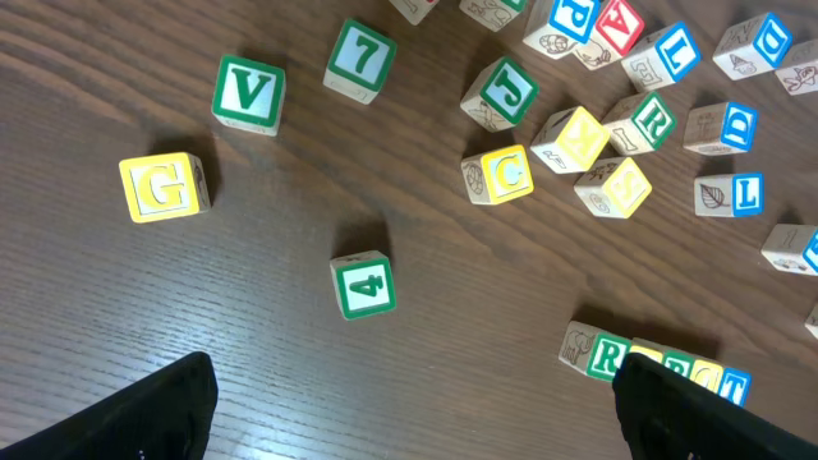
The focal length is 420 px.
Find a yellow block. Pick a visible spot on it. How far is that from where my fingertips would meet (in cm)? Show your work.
Where the fingertips would meet: at (407, 377), depth ≈ 9.5 cm
Yellow block: at (162, 178), depth ≈ 19.7 cm
Ahead = object depth - fingertip depth = 19.7 - 9.5 = 10.2 cm
Right of the fingertips ≈ -11.8 cm
Down from the fingertips ≈ -5.9 cm
Distance = sqrt(ahead^2 + right^2 + down^2) = sqrt(10.2^2 + (-11.8)^2 + (-5.9)^2) = 16.7 cm
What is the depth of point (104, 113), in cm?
21.5
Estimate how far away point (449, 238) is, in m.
0.273
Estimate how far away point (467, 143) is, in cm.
27.1
